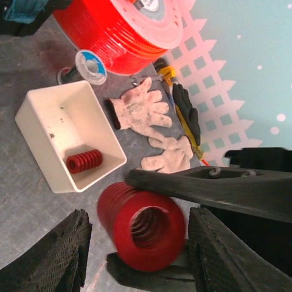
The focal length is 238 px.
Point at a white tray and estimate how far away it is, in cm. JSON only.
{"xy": [43, 124], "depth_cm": 30.0}
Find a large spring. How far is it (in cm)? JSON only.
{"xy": [140, 227], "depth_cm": 10.7}
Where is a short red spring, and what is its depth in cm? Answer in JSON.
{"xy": [84, 161], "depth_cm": 37.7}
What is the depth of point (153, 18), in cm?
49.9
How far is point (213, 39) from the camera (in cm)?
64.4
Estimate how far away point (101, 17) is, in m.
0.418
